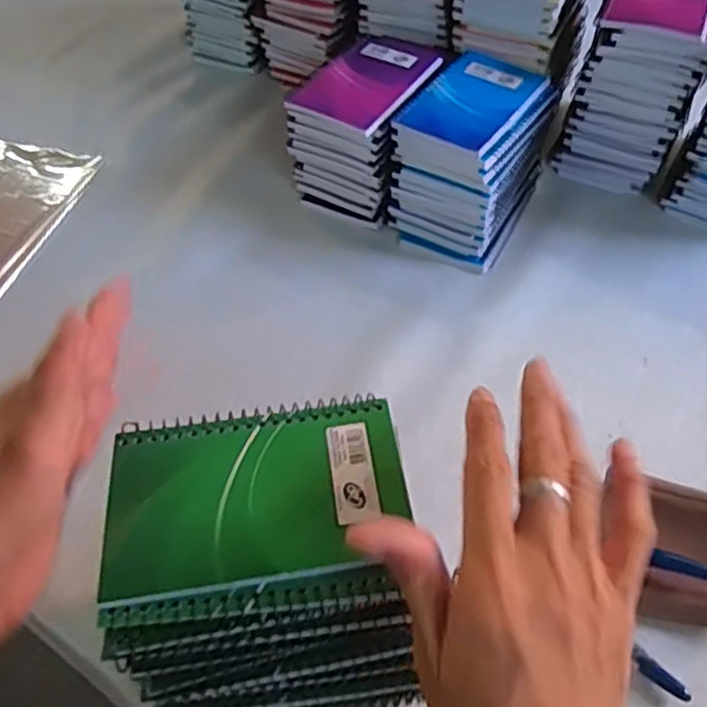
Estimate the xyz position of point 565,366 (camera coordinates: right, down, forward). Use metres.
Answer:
(0.164, 0.010, 0.536)

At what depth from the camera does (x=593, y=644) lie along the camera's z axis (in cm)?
23.9

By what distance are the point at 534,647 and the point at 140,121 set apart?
684mm

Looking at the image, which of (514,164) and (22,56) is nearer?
(514,164)

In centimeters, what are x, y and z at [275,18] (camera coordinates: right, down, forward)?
(-8.5, -36.6, 73.8)

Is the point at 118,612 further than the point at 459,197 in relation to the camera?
No

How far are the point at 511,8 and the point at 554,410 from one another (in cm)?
44.5

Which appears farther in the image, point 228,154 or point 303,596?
point 228,154

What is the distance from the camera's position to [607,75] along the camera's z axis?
581 millimetres

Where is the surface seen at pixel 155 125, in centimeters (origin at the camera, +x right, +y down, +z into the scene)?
(-21.0, -24.3, 73.7)

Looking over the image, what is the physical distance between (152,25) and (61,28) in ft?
0.36

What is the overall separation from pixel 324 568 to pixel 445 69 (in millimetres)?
469

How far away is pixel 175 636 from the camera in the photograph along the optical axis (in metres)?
0.30

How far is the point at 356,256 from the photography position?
0.61 m

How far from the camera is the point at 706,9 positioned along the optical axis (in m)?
0.54

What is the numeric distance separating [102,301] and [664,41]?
47.5 centimetres

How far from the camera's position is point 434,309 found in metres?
0.57

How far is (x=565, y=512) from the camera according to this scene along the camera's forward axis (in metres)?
0.25

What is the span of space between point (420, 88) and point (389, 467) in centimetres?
37.8

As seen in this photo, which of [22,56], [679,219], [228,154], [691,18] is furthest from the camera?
[22,56]

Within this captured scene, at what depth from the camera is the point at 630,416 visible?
0.50 meters

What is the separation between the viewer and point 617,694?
24.2 centimetres

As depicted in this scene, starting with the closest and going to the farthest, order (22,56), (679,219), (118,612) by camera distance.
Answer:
(118,612), (679,219), (22,56)
